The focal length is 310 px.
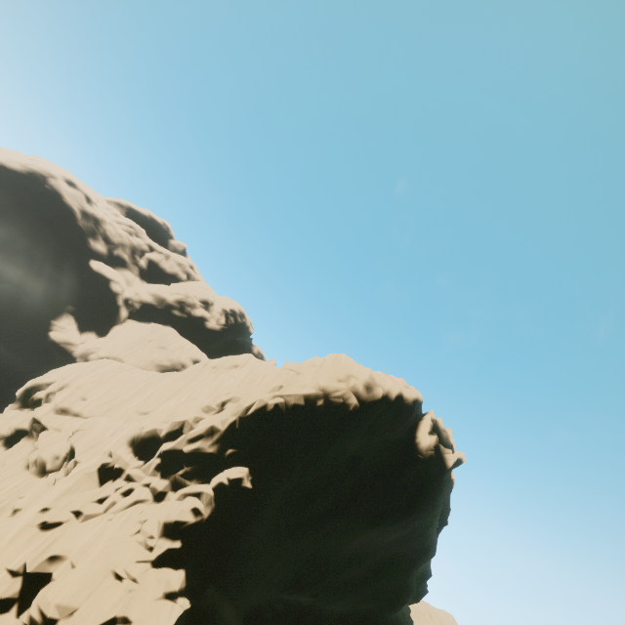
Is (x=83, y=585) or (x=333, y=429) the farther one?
(x=333, y=429)

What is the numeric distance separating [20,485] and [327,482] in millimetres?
20659

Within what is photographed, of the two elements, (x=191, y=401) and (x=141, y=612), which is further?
(x=191, y=401)

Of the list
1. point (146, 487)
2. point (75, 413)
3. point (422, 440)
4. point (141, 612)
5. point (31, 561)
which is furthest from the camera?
point (75, 413)

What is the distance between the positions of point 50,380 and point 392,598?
37.9m

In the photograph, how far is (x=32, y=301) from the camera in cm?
7612

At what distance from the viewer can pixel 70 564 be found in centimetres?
1465

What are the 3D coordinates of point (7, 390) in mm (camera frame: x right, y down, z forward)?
(-61157, 15558, 62625)

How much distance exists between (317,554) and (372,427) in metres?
8.68

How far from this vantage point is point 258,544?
17.5 metres

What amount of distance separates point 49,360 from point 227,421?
77.7 metres

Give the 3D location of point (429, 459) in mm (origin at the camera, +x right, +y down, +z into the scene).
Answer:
(7918, 9972, 21203)

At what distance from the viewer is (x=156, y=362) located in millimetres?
76000

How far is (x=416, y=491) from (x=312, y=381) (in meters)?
9.49

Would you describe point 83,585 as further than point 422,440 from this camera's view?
No

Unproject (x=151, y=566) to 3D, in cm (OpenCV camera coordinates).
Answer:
(-772, 1222, 1502)

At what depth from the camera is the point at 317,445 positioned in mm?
19719

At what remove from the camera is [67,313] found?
79062 mm

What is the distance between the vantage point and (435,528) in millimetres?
24188

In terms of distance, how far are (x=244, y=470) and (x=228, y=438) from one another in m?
2.21

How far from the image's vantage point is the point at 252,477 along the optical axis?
1712cm

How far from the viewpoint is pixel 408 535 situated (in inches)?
859

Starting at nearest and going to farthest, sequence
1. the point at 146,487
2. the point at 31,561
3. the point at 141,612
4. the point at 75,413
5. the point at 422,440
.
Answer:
the point at 141,612 < the point at 31,561 < the point at 146,487 < the point at 422,440 < the point at 75,413
